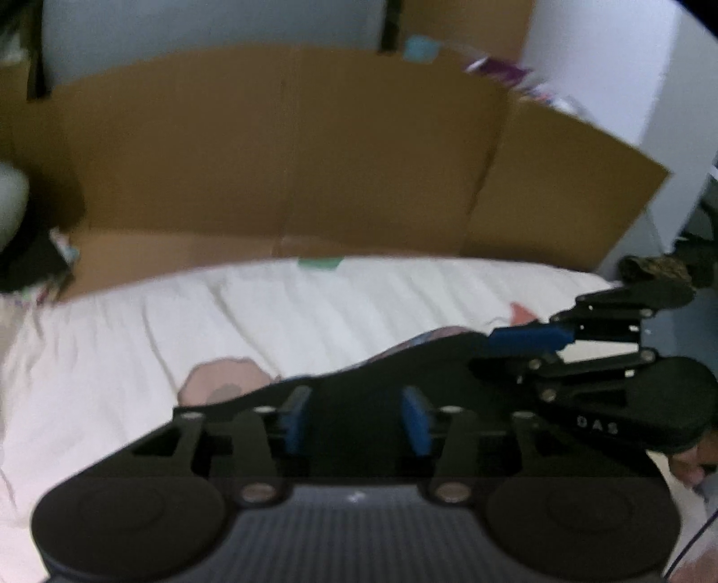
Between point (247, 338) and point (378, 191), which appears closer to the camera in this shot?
point (247, 338)

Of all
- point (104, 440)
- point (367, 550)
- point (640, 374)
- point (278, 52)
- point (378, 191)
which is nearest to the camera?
point (367, 550)

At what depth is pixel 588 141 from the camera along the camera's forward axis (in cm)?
25.0

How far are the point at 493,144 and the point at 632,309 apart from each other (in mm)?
222

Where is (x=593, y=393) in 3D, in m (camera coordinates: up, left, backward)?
(-0.042, -0.123, -0.138)

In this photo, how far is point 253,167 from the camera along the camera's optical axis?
1.234ft

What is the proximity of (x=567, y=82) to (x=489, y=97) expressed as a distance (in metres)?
0.425

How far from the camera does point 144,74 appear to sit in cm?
27.4

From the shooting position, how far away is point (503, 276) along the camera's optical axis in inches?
14.05

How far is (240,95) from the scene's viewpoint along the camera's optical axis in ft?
1.008

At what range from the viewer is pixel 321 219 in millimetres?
415

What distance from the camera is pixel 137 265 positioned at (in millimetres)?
354

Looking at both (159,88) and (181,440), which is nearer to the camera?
(181,440)

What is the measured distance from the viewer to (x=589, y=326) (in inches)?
7.75

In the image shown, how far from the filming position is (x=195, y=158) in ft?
1.229

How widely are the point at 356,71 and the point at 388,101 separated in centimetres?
4.8

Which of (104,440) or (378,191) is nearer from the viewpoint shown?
(104,440)

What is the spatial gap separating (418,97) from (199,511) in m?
0.361

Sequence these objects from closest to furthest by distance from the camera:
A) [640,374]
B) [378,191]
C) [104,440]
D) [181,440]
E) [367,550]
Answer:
[367,550], [181,440], [640,374], [104,440], [378,191]

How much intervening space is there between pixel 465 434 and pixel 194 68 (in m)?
0.436

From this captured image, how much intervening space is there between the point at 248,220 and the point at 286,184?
81 mm

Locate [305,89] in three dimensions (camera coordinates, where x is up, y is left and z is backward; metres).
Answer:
(0.241, 0.056, -0.298)

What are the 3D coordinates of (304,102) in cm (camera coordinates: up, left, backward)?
(23.0, 5.7, -30.9)
